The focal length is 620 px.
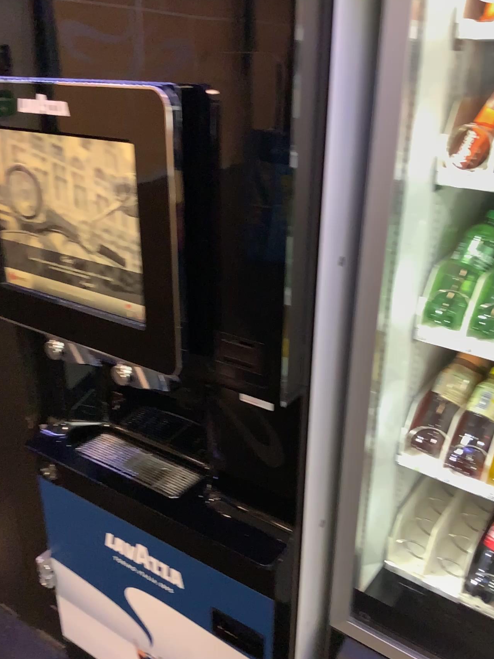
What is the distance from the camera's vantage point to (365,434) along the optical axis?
1062 millimetres

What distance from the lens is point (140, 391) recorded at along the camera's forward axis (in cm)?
113

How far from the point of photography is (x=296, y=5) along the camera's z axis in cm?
73

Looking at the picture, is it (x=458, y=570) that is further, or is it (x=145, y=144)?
(x=458, y=570)

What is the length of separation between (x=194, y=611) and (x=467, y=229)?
0.92 meters

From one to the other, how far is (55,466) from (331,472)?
0.61 metres

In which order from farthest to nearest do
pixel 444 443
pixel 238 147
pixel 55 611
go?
pixel 55 611
pixel 444 443
pixel 238 147

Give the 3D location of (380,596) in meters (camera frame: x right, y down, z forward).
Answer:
(0.31, 0.61, 1.41)

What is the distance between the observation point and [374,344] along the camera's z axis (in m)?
1.04

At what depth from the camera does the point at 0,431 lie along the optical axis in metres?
1.57

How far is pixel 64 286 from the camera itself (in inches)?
41.6

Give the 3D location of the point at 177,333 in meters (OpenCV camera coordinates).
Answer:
(-0.11, 0.01, 0.96)

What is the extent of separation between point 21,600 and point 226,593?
972 millimetres

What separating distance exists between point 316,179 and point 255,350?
26 cm

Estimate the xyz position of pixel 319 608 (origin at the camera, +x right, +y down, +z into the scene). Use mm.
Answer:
(142, 547, 1208)

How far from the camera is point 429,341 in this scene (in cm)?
109

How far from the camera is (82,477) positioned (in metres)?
1.26

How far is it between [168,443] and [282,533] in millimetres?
263

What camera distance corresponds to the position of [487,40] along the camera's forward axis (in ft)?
2.49

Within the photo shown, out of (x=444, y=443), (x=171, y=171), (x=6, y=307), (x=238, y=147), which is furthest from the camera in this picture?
(x=444, y=443)

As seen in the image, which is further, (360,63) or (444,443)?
(444,443)

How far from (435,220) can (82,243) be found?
1.93 feet

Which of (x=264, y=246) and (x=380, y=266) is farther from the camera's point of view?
(x=380, y=266)
